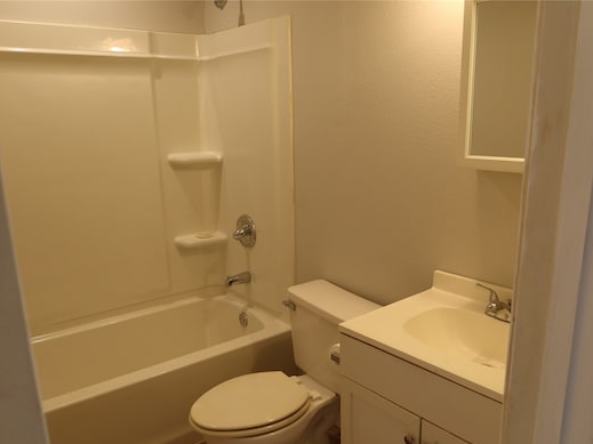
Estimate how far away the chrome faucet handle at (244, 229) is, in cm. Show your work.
Opposite edges: (245, 214), (245, 247)
Physical size ≈ 17.1 cm
Apparent size = 247 - 214 = 33 px
Focal length ≈ 520 px
Depth = focal length * physical size / apparent size = 520 * 17.1 / 33 = 269.5 cm
